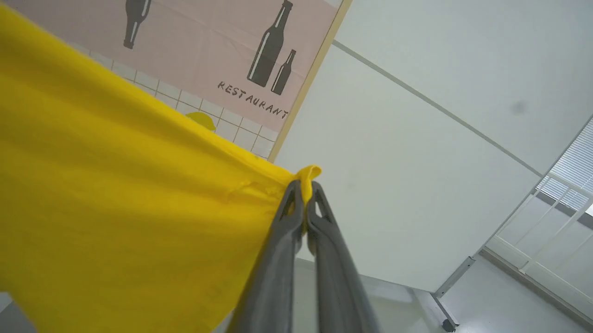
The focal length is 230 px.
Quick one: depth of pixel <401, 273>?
1125 millimeters

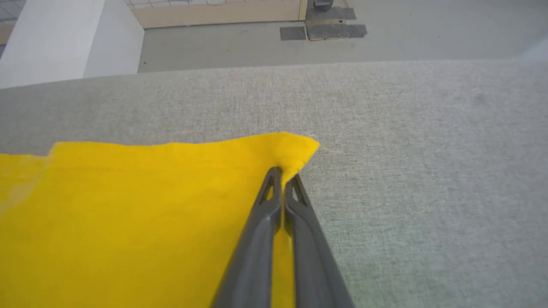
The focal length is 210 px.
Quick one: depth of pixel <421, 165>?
138 millimeters

